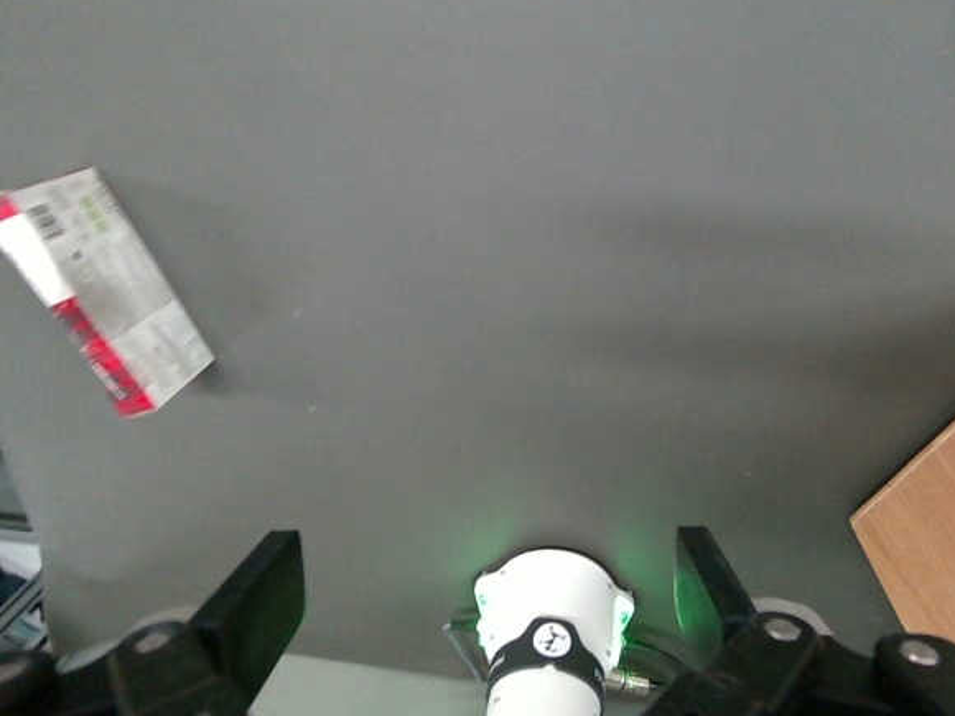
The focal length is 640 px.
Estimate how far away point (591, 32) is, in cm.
49.4
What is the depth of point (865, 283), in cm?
55.8
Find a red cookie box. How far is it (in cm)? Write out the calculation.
Location: (102, 290)
Endpoints: (32, 186), (171, 398)
Size in pixels = √((171 - 32)² + (398 - 186)²) = 254 px
Real size ≈ 21.0 cm
Depth = focal length · real size / size in pixels = 640 · 21.0 / 254 = 52.9 cm
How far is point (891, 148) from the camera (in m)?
0.508
